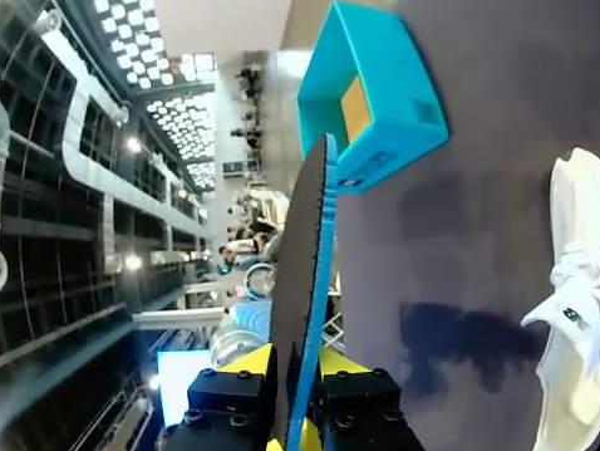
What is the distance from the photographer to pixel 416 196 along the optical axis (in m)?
0.453

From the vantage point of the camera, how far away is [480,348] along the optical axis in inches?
11.50

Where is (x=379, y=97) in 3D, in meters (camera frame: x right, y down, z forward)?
(0.109, -0.178, 0.322)

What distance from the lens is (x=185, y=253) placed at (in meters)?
7.742

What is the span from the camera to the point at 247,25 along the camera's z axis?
13.259 ft

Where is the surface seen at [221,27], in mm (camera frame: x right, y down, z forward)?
(-1487, -3941, 3945)

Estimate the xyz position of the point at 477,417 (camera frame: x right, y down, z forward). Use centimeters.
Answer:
(28.4, 29.1, 25.9)

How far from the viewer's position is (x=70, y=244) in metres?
3.952

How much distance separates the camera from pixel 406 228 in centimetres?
49.4

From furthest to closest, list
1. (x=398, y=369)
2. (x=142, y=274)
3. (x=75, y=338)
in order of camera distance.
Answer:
(x=142, y=274) > (x=75, y=338) > (x=398, y=369)

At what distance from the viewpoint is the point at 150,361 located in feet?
19.494

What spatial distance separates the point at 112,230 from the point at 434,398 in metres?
7.026

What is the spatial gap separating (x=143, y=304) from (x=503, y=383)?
822.5 centimetres

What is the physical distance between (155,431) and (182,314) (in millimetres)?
3779

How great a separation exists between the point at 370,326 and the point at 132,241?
24.038ft

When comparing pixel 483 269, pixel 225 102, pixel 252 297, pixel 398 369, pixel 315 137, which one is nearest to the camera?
pixel 483 269

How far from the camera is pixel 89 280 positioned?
4.453 m

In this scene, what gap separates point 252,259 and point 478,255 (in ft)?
10.447

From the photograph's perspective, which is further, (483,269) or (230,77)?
(230,77)

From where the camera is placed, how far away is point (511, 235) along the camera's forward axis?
0.829ft

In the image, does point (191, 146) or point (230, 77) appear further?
point (191, 146)

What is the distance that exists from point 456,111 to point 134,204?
7663 millimetres

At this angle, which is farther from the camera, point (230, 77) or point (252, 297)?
point (230, 77)
